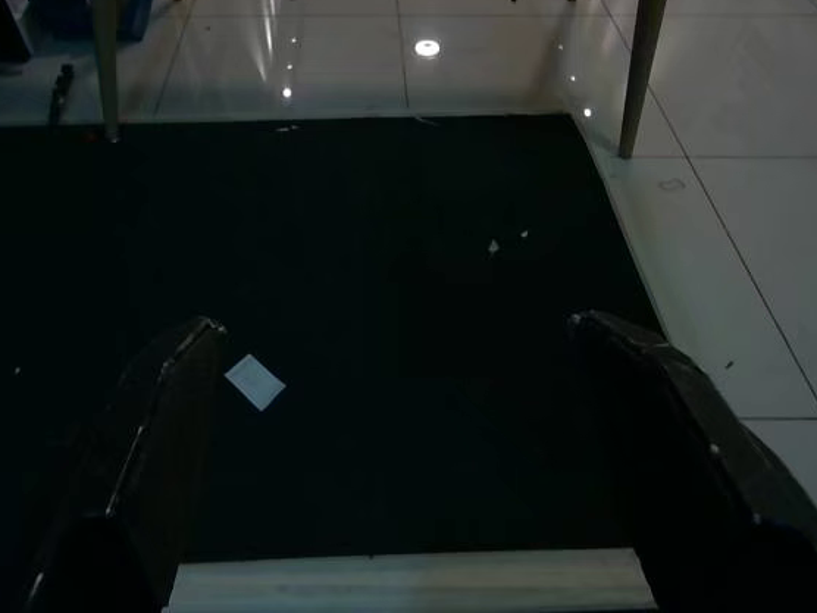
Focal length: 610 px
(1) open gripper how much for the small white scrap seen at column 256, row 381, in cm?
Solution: About 5.0 centimeters
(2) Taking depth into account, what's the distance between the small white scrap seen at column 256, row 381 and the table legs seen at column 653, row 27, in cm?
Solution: About 86.4 centimeters
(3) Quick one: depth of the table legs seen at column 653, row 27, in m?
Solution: About 1.009 meters
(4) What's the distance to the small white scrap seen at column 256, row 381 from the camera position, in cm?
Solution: About 87.9 centimeters
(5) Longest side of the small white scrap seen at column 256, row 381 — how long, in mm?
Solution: About 77 millimeters
